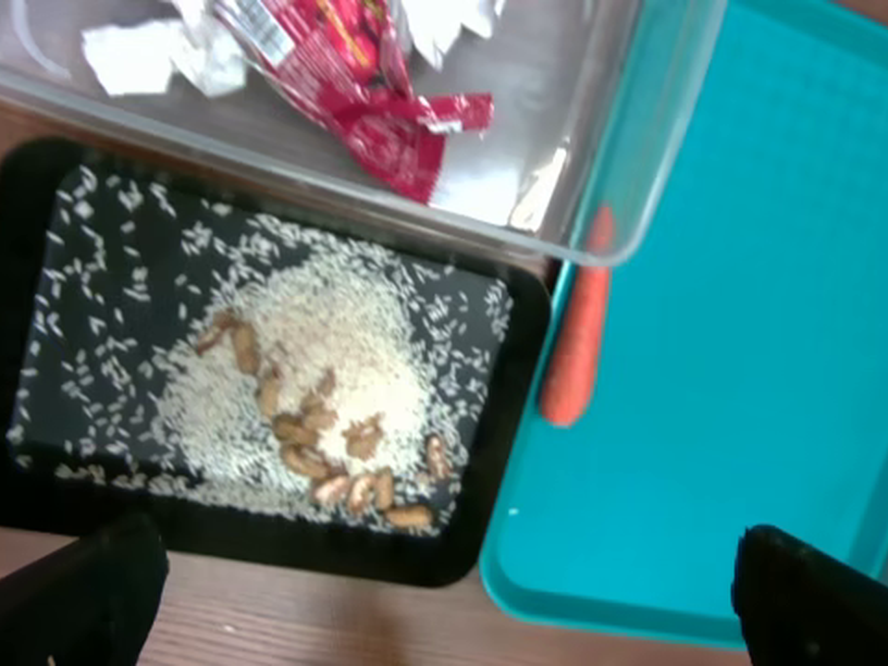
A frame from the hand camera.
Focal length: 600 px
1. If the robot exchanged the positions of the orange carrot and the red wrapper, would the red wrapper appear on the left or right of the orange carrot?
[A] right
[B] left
A
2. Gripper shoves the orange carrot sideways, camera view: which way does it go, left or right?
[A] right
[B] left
A
